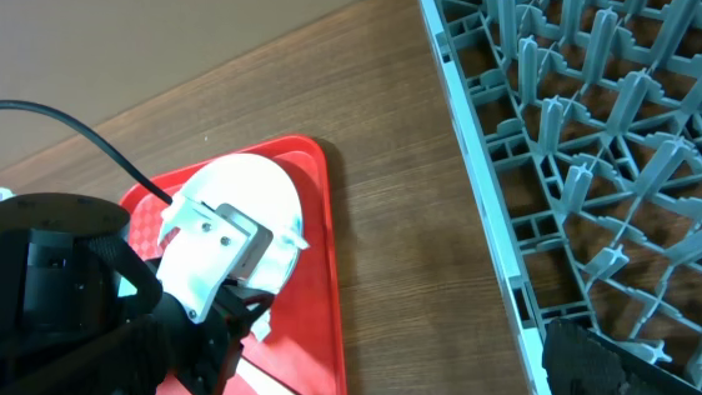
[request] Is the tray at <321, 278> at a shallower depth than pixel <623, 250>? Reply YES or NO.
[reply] NO.
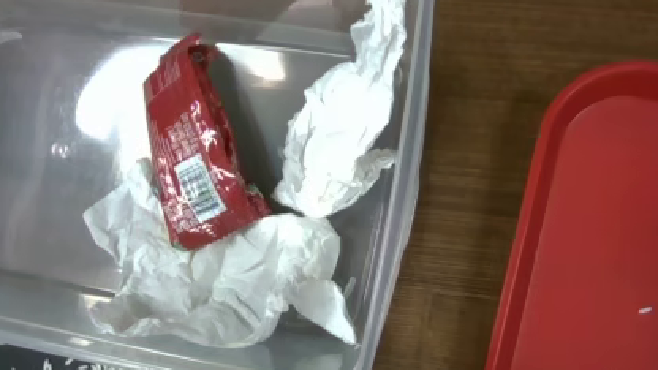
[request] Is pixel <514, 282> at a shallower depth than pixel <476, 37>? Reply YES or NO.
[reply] YES.
